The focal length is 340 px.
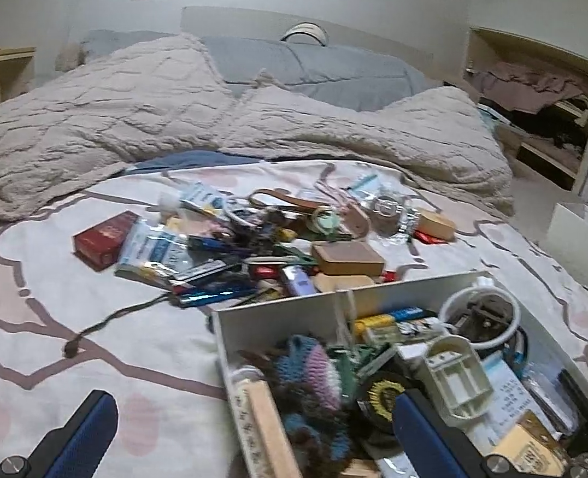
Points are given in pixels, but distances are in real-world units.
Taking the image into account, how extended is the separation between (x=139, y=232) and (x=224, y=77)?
0.69 meters

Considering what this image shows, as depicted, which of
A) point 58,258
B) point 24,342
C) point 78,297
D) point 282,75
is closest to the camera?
point 24,342

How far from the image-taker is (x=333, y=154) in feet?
2.11

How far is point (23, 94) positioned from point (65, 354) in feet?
2.07

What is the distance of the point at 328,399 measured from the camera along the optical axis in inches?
7.96

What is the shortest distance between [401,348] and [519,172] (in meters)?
1.23

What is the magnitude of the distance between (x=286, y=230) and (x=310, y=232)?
1.31 inches

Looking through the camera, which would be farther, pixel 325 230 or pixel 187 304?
pixel 325 230

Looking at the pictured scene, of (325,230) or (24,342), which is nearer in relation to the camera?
(24,342)

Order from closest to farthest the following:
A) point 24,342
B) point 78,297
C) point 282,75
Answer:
point 24,342
point 78,297
point 282,75

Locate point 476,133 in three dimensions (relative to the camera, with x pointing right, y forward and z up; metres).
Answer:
(0.445, 0.711, 0.274)

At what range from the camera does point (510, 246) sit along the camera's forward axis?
521mm

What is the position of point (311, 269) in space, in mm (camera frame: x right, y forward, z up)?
(19, 352, -31)

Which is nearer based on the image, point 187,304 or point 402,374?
point 402,374

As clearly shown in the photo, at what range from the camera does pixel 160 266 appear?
32.1 centimetres

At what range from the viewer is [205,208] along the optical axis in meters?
0.40

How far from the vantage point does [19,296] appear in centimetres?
24.3

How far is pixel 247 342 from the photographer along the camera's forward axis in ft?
0.81

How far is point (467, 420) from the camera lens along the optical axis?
177 mm

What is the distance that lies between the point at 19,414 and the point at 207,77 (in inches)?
32.16

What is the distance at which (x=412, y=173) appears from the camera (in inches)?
25.66

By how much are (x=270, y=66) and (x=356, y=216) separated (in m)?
0.69

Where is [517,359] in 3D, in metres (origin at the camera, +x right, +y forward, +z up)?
(0.222, 0.260, -0.102)
